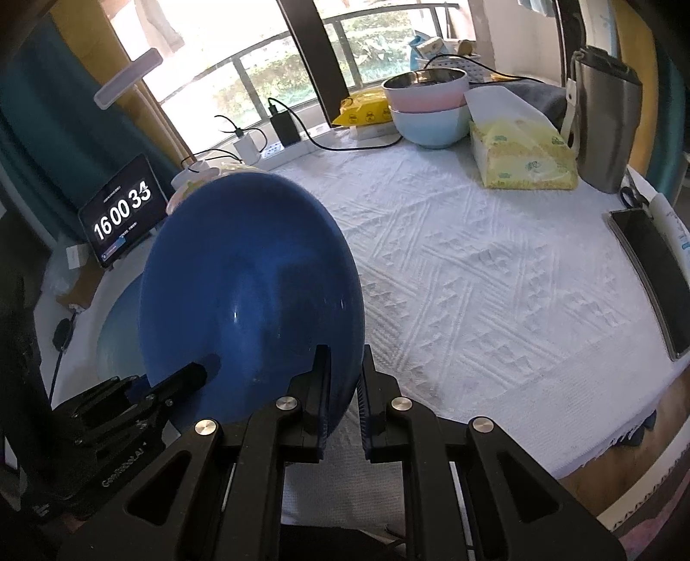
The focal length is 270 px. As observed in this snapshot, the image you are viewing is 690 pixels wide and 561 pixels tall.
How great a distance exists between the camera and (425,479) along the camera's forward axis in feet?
0.16

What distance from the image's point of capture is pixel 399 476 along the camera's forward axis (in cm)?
13.1

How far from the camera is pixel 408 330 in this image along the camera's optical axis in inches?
7.53

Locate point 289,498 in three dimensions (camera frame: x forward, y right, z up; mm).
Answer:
(138, -36, -152)

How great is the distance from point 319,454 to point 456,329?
14.3 cm

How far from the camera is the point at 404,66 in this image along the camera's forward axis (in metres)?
1.55

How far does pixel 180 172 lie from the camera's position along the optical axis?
1.543ft

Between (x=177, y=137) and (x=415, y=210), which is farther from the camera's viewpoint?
(x=177, y=137)

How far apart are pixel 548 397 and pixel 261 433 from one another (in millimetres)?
173

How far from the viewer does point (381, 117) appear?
1.267 ft

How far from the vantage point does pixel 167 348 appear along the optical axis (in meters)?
0.16

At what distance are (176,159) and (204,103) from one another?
1657mm

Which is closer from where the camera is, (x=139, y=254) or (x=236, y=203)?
(x=236, y=203)

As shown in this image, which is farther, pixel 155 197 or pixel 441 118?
pixel 155 197

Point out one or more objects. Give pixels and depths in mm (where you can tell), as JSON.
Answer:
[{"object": "steel flask", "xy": [604, 116]}, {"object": "tissue pack", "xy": [517, 156], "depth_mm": 210}, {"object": "power strip", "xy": [280, 151], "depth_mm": 449}, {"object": "phone", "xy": [650, 276]}]

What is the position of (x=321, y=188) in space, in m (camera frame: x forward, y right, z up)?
(0.355, -0.026, 0.130)

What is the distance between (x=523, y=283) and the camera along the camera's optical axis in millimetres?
176

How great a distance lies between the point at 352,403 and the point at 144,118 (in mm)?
631
